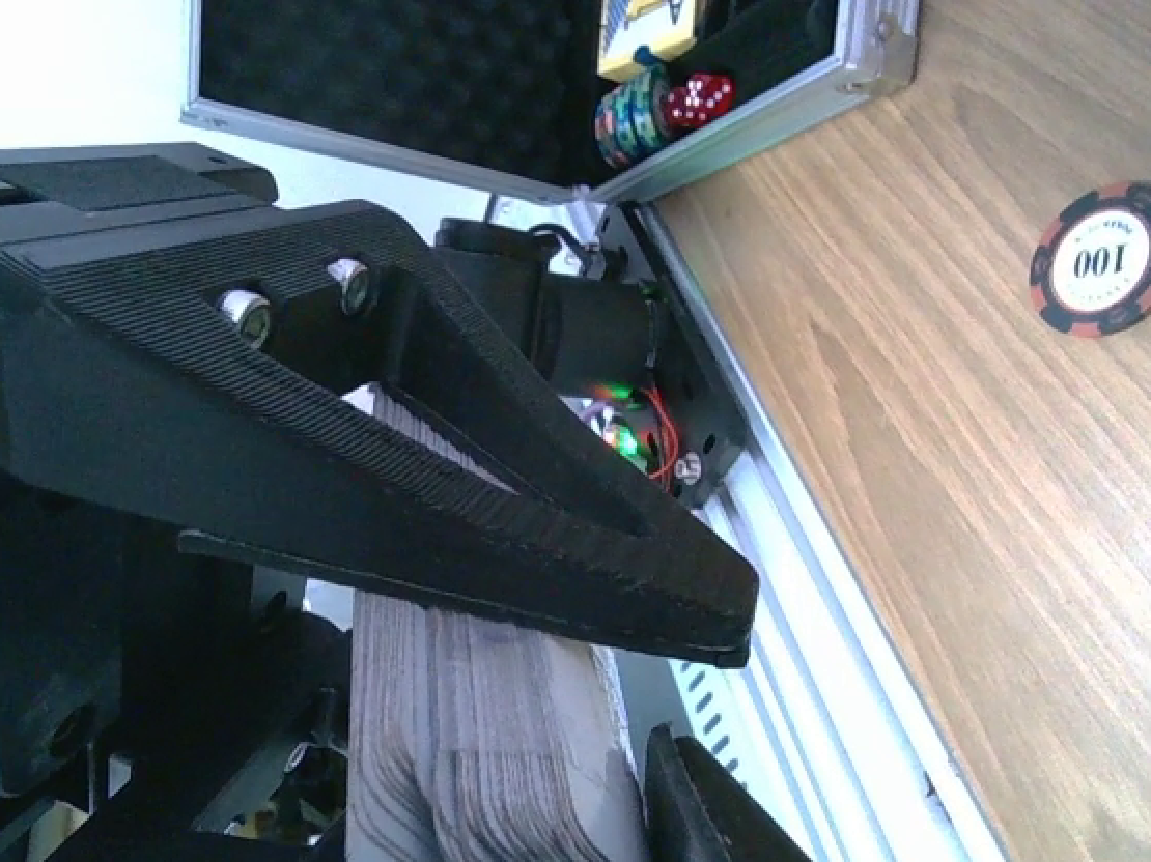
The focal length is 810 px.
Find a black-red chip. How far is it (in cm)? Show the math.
Pixel: (1110, 260)
Endpoints: (1109, 185), (1109, 332)
Size in pixels = 332 - 185 = 147 px
Real size ≈ 3.9 cm
Depth = focal length × real size / size in pixels = 810 × 3.9 / 147 = 21.5 cm
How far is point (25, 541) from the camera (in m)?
0.085
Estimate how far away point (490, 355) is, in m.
0.108
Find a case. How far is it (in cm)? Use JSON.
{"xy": [469, 92], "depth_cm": 42.6}
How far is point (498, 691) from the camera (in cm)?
8.2
